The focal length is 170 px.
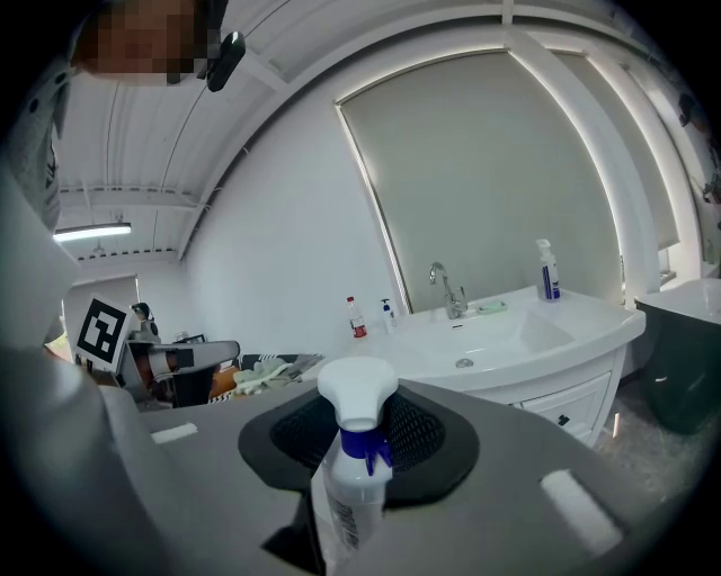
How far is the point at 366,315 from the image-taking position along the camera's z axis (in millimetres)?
931

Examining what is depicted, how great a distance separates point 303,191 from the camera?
3.319ft

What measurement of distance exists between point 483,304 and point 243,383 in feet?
5.07

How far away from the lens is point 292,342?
4.112 feet

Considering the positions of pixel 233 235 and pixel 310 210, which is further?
pixel 233 235

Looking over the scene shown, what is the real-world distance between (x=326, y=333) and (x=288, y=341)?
1.356 ft

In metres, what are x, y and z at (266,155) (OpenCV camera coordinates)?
(-0.824, -1.182, 1.141)

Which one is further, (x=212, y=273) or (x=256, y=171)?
(x=212, y=273)

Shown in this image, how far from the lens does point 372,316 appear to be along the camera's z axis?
917 mm

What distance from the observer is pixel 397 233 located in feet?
3.15

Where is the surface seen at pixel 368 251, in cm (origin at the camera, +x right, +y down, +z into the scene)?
(4.3, -20.7, 87.8)

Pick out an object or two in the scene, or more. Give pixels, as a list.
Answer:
- white spray bottle (350, 496)

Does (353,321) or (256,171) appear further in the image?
(256,171)

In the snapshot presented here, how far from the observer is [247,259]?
139.5 cm

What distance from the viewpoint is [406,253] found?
95.9cm

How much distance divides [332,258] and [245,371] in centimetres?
111.5

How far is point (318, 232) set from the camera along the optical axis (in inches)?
39.34

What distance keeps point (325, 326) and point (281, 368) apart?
46.7 centimetres
